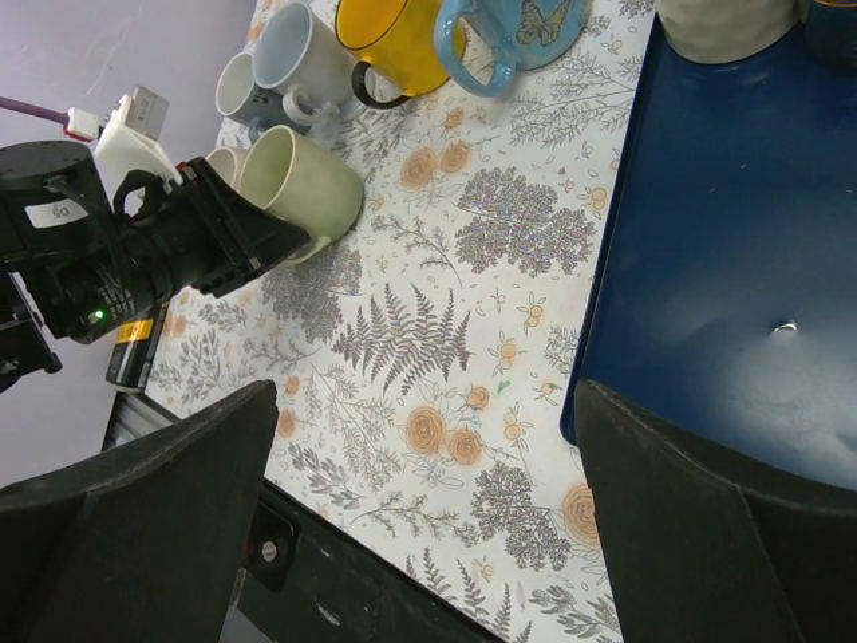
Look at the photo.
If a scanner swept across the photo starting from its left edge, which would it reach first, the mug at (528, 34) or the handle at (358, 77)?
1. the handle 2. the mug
1.
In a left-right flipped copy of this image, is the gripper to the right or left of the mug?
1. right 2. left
1.
